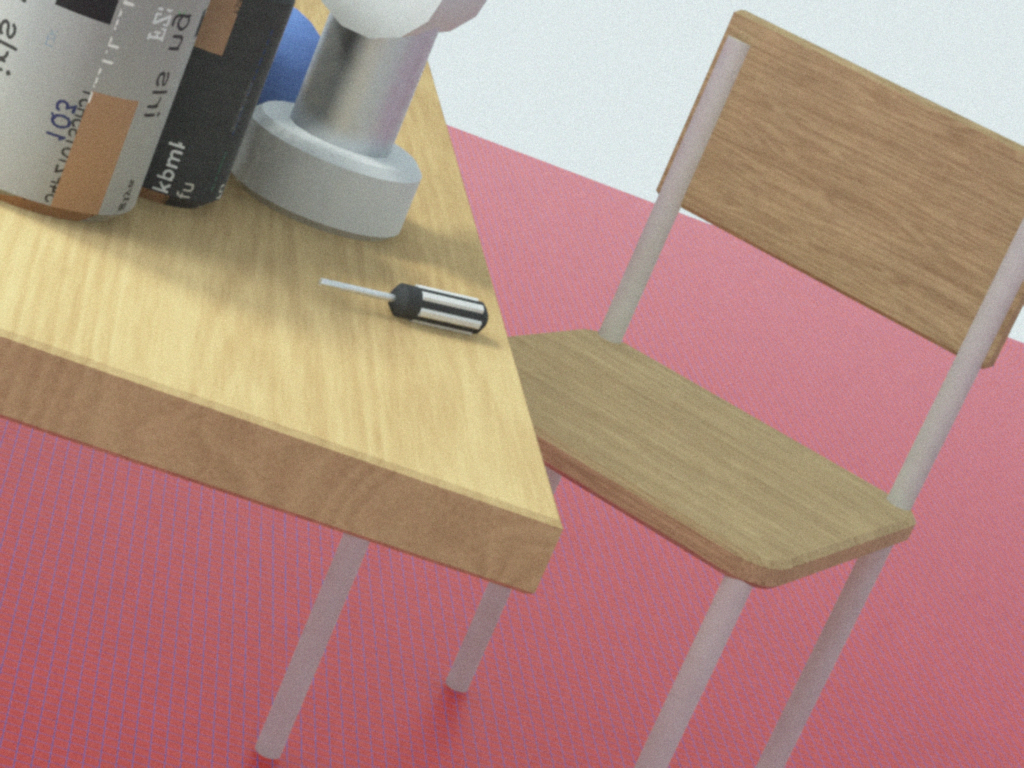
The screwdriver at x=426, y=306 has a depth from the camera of 956 millimeters.
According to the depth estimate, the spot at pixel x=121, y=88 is 885 millimeters from the camera.
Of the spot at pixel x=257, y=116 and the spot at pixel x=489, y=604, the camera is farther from the spot at pixel x=489, y=604.
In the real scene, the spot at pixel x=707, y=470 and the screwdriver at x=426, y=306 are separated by 1372 millimeters, point to point.
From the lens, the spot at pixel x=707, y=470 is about 2304 millimeters away.
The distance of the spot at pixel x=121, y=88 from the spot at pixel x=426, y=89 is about 557 millimeters.
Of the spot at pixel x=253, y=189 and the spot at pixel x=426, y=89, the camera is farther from the spot at pixel x=426, y=89.
